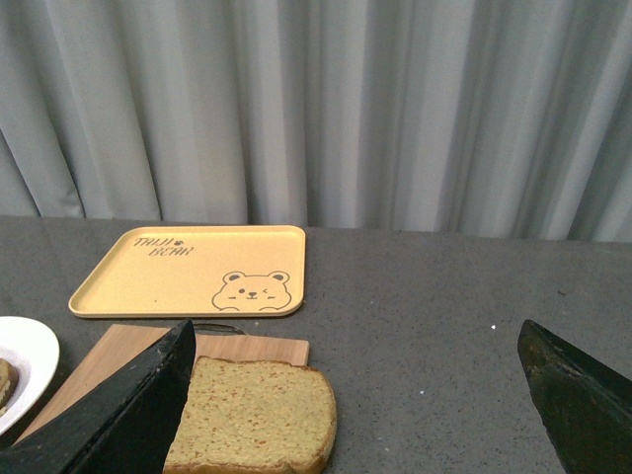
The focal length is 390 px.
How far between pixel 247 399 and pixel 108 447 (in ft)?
1.05

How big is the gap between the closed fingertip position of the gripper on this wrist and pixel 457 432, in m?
0.33

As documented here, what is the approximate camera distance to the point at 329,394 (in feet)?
1.20

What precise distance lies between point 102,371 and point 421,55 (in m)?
0.60

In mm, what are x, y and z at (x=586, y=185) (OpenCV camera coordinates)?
(446, -94, 645)

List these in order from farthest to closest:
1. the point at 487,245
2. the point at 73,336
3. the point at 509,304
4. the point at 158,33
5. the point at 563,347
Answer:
the point at 487,245 > the point at 158,33 > the point at 509,304 > the point at 73,336 > the point at 563,347

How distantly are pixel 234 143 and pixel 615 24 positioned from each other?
58.1 cm

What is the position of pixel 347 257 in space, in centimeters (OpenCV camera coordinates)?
(4.9, 2.5, 63.7)

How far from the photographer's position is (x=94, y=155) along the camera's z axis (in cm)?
65.4

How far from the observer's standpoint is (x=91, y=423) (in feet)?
0.21

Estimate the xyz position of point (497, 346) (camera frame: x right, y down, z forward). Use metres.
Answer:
(0.214, 0.123, 0.463)

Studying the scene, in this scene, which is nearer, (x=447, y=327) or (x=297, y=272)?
(x=447, y=327)

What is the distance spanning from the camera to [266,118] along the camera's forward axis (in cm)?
64.0

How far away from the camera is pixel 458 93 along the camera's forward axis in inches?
23.33

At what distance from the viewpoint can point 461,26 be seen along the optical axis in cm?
54.8

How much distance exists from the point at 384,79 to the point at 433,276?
0.32 m

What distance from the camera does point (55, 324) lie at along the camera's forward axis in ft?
1.65

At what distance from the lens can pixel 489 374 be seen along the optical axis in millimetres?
425

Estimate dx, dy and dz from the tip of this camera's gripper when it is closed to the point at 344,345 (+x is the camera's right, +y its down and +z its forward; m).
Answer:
(0.025, 0.100, 0.365)

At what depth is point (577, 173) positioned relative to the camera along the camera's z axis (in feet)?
2.08

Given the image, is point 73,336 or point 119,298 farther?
point 119,298

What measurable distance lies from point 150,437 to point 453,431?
14.15 inches

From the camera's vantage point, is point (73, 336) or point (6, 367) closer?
point (6, 367)

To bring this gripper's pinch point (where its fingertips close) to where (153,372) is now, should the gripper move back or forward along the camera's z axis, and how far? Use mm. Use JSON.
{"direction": "back", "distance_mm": 22}

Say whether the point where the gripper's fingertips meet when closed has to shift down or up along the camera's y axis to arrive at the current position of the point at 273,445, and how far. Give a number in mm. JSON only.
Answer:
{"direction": "down", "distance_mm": 146}

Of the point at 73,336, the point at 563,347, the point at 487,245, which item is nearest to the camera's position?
the point at 563,347

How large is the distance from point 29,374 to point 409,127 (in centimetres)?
61.5
